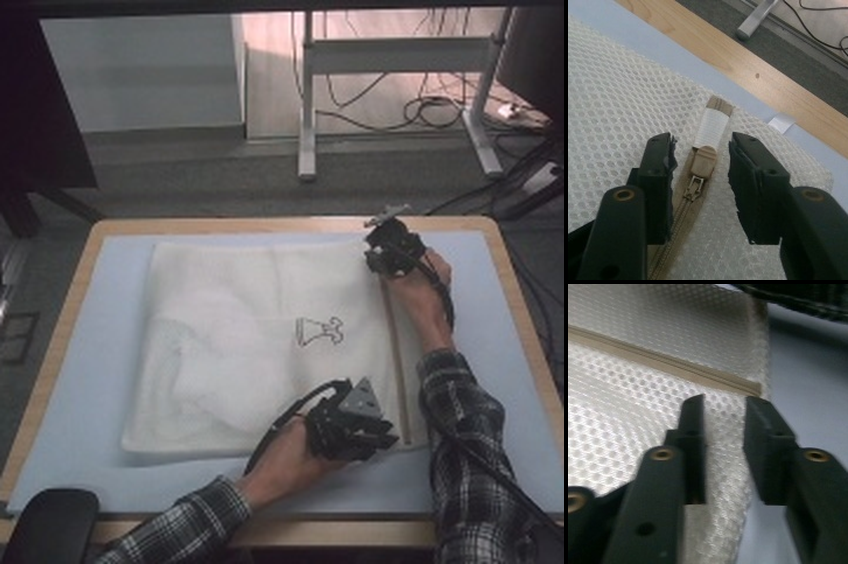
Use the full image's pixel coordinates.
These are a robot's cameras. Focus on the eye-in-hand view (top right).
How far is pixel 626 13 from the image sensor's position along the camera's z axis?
0.158 metres

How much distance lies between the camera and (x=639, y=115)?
0.332 feet

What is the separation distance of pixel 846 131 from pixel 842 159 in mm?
56

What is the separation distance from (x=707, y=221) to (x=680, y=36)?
0.498ft

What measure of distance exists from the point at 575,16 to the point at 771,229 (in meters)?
0.150

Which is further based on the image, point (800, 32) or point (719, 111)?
point (800, 32)

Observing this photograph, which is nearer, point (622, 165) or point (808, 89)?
point (622, 165)

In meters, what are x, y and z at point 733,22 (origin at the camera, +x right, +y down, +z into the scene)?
(0.116, -0.557, 1.221)

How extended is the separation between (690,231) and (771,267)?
0.107 feet

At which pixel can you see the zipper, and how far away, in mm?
(701,167), 98 mm

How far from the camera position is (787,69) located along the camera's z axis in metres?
1.231

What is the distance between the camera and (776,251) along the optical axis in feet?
0.319

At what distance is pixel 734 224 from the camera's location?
95 mm

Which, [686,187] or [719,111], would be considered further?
[719,111]

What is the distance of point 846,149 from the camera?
20.6 cm

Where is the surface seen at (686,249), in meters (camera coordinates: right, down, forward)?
(-0.008, 0.037, 0.086)

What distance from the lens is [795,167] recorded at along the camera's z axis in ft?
0.398

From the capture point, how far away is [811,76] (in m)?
1.279
